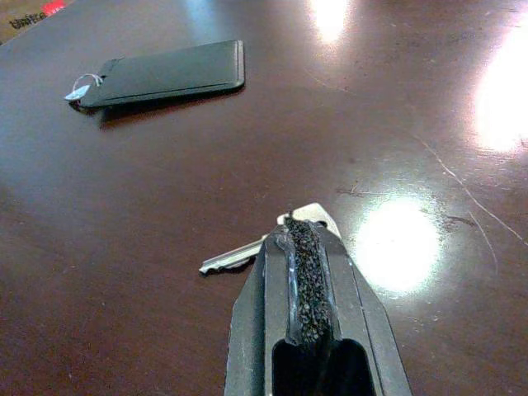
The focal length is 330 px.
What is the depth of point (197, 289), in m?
0.126
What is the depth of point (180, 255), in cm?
13.7
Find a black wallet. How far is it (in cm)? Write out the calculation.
Location: (211, 68)
Endpoints: (101, 81), (243, 64)
Size in pixels = √((243 − 101)² + (81 − 64)²) = 143 px
Actual size ≈ 10.3 cm
Distance from the camera = focal length × actual size ÷ size in pixels = 330 × 10.3 ÷ 143 = 23.8 cm
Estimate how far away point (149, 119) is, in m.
0.211
